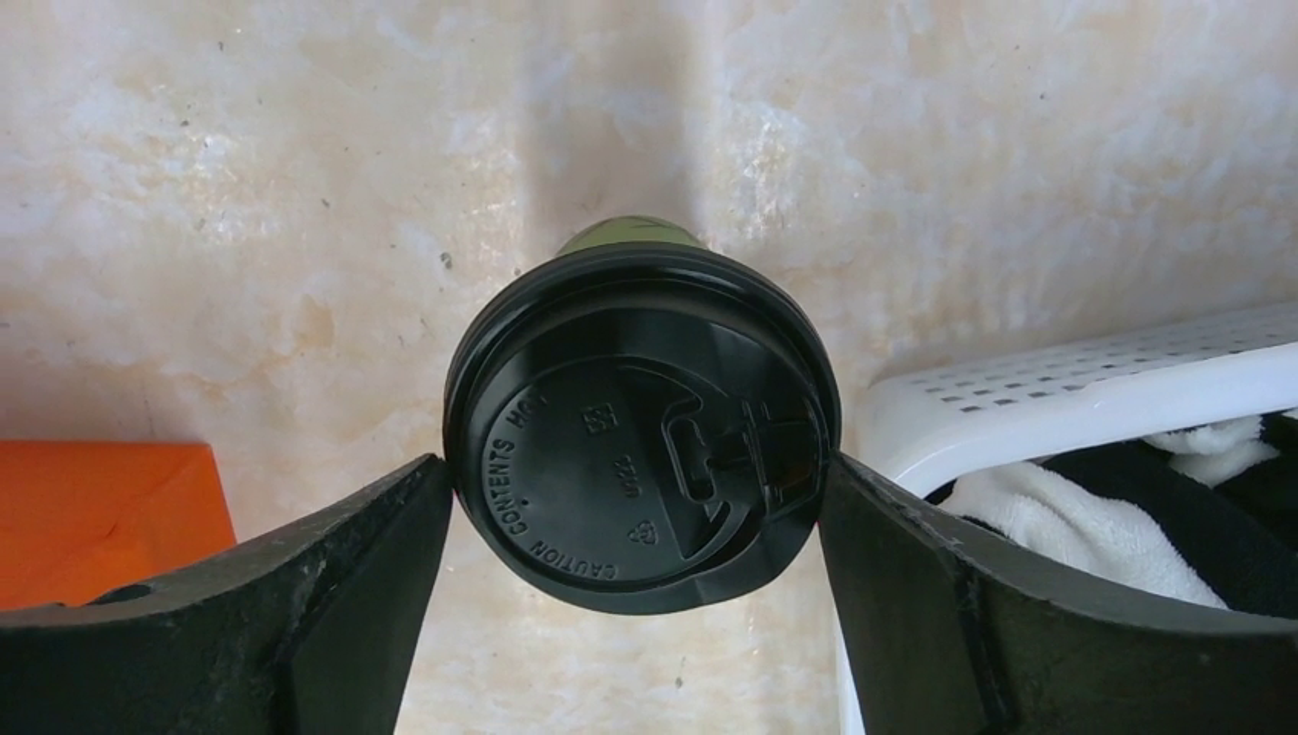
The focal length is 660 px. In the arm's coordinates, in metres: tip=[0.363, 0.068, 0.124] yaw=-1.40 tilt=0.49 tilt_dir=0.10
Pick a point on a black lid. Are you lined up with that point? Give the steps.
Black lid: pixel (642, 394)
Spot straight below the gripper: (631, 463)
Gap right in the picture ≈ 0.001 m
Gap up in the picture ≈ 0.024 m
Picture right, in the arm's axes = (cos(yaw), sin(yaw)) = (cos(-1.40), sin(-1.40)) = (0.170, -0.985)
Picture up, in the arm's axes = (-sin(yaw), cos(yaw)) = (0.985, 0.170)
Move = gap right × picture right + gap up × picture up = 0.001 × (0.170, -0.985) + 0.024 × (0.985, 0.170) = (0.024, 0.003) m
Target = tip + move = (0.363, 0.068) + (0.024, 0.003) = (0.387, 0.071) m
Distance to move = √(0.024² + 0.003²) = 0.024 m
Lined up (within 0.02 m)? 0.024 ≥ 0.02, so no
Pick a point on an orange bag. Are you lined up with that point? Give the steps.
Orange bag: pixel (115, 513)
Spot straight below the gripper: (631, 463)
Gap right in the picture ≈ -0.177 m
Gap up in the picture ≈ -0.056 m
Picture right, in the arm's axes = (cos(yaw), sin(yaw)) = (cos(-1.40), sin(-1.40)) = (0.170, -0.985)
Picture up, in the arm's axes = (-sin(yaw), cos(yaw)) = (0.985, 0.170)
Move = gap right × picture right + gap up × picture up = -0.177 × (0.170, -0.985) + (-0.056) × (0.985, 0.170) = (-0.085, 0.165) m
Target = tip + move = (0.363, 0.068) + (-0.085, 0.165) = (0.278, 0.233) m
Distance to move = √((-0.085)² + 0.165²) = 0.186 m
Lined up (within 0.02 m)? 0.186 ≥ 0.02, so no
